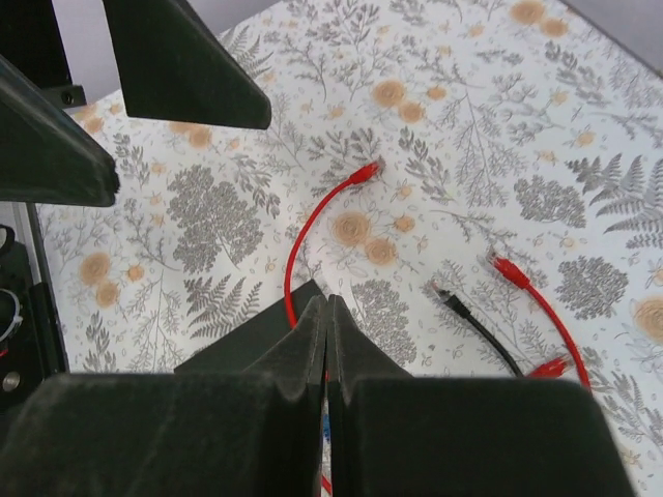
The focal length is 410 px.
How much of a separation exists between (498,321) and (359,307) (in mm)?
128

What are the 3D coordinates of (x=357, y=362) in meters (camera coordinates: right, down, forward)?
(0.005, 0.023, 0.085)

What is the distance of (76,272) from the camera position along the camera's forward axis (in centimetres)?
47.5

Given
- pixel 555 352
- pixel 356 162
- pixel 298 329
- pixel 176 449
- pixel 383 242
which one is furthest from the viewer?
pixel 356 162

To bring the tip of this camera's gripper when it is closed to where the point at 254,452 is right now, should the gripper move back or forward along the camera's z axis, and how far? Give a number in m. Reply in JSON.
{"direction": "back", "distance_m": 0.116}

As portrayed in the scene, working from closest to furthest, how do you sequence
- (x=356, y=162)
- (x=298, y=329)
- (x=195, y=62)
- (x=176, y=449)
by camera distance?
(x=176, y=449), (x=298, y=329), (x=195, y=62), (x=356, y=162)

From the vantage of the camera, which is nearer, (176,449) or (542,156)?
(176,449)

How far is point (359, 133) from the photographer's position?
1.558 feet

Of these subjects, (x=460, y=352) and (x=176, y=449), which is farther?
(x=460, y=352)

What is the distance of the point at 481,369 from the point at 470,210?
0.157 m

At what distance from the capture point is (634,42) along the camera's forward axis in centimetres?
45.2

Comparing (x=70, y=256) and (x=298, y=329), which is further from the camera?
(x=70, y=256)

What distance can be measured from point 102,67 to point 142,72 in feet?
1.634

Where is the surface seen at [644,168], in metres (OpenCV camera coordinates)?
(0.310, -0.084, 0.398)

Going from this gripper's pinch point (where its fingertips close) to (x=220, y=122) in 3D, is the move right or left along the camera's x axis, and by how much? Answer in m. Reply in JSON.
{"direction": "left", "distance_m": 0.049}

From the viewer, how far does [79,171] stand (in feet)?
0.315

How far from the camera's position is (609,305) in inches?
14.08

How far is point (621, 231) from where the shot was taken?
14.94 inches

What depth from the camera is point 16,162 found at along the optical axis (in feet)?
0.320

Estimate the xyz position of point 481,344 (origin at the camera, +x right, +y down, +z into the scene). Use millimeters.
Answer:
(134, 82, 365)

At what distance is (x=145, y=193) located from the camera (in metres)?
0.500

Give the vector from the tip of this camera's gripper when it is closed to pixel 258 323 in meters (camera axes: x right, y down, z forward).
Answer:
(-0.068, 0.047, 0.235)

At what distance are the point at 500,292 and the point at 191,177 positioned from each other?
1.223ft

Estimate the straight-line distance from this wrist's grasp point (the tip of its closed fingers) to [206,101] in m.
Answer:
0.107

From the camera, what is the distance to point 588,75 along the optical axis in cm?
44.9

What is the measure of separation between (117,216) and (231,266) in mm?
173

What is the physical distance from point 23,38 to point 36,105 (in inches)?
4.35
